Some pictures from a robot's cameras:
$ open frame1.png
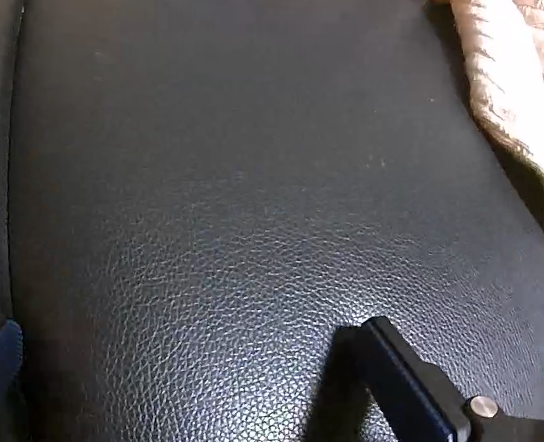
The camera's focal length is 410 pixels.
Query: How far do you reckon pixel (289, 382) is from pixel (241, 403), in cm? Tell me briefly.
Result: Somewhere around 1.4 cm.
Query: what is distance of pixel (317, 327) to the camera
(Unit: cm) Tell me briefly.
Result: The camera is 10.8 cm from pixel (317, 327).
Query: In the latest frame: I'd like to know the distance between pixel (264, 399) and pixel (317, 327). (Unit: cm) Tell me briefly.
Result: Close to 2.5 cm.
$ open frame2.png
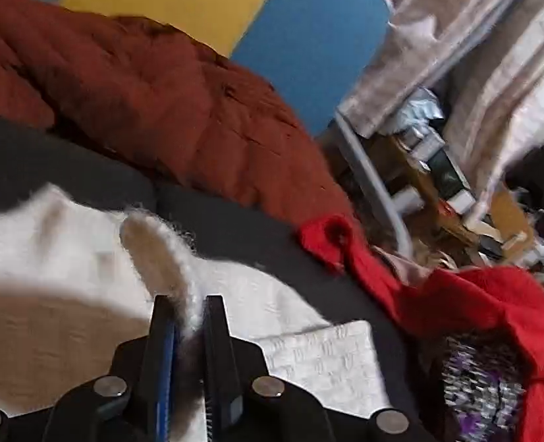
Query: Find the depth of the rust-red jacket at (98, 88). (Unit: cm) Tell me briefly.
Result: Roughly 47.2 cm from the viewpoint.
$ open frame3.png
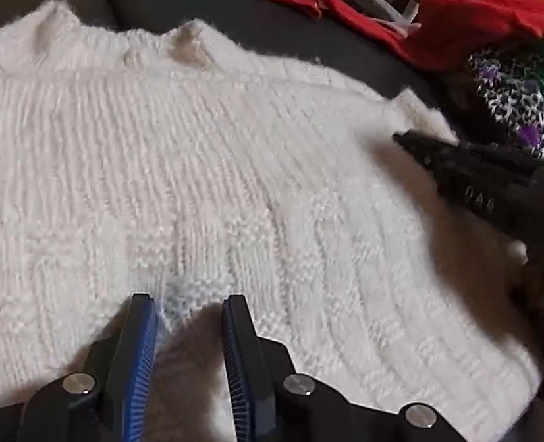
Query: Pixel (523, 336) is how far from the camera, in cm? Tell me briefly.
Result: It's 19.8 cm away.
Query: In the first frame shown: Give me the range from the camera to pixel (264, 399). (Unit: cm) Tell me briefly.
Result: 9.4 cm, roughly.
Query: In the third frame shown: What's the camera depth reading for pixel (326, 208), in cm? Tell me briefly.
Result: The depth is 16.2 cm.
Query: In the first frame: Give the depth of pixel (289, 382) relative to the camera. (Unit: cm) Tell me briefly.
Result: About 9.8 cm.
